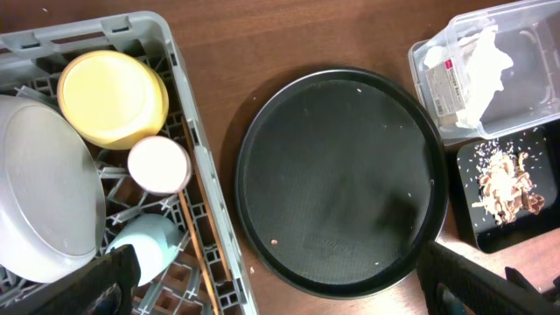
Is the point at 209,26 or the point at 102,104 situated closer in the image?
the point at 102,104

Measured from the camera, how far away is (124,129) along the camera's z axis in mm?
313

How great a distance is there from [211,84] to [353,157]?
0.254 metres

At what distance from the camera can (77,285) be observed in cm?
6.8

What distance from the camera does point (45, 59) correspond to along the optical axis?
0.336 m

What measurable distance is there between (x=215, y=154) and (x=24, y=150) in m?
0.223

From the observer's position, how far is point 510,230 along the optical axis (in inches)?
20.14

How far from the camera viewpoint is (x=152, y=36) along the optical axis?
35.0 centimetres

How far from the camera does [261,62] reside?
452 millimetres

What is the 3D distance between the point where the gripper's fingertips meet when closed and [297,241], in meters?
0.361

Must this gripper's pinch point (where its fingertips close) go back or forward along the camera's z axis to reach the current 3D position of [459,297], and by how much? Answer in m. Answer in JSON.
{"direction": "back", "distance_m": 0.019}

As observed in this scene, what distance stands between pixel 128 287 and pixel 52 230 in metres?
0.216

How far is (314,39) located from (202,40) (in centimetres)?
18.1

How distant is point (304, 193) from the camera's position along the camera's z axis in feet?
1.473

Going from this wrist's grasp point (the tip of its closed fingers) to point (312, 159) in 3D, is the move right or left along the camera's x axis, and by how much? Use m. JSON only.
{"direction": "right", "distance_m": 0.052}

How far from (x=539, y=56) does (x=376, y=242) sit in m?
0.504

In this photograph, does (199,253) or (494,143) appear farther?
(494,143)

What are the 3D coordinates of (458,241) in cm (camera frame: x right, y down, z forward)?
(31.9, 15.0, 50.4)

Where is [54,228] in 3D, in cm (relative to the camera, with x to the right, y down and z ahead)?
(-20.0, 6.3, 24.9)

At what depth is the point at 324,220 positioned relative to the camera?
0.453m

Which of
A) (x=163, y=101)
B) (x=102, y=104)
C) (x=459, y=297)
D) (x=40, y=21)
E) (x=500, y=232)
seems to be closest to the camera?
(x=459, y=297)

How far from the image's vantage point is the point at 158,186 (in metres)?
0.311

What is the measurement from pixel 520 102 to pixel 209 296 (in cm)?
65.3

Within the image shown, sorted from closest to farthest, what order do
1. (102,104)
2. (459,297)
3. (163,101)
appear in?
(459,297)
(102,104)
(163,101)

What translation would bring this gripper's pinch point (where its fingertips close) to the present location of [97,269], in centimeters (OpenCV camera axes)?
(-4.8, -0.4, -2.0)

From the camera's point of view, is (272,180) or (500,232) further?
(500,232)

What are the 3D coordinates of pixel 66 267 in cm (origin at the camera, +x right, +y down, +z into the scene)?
(-19.1, 9.7, 25.0)
